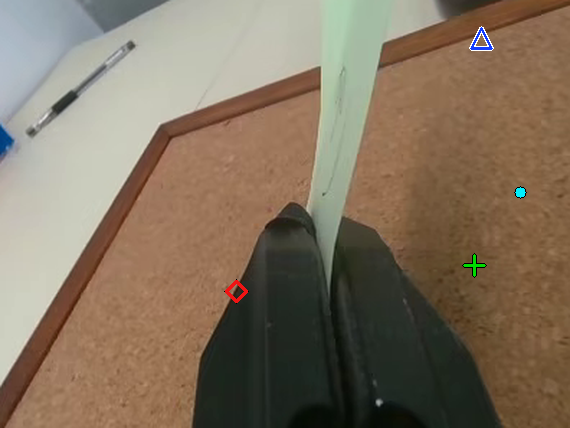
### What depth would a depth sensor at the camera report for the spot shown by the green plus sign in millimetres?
approximately 158 mm

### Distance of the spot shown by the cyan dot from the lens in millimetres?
approximately 166 mm

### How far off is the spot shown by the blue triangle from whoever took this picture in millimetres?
approximately 230 mm

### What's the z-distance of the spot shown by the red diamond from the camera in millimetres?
approximately 76 mm

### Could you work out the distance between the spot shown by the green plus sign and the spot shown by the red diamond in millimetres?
approximately 100 mm

